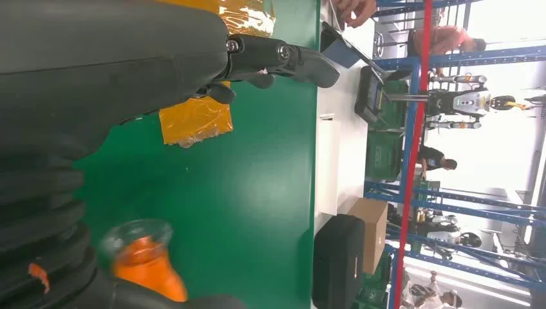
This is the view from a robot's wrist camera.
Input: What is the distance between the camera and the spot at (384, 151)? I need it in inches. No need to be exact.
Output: 86 in
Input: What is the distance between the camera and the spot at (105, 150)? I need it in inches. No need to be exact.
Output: 11 in
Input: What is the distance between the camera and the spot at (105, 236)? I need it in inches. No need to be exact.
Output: 12 in
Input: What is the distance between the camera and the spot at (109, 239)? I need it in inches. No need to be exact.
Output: 11 in
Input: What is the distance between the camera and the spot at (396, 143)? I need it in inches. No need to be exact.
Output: 84 in
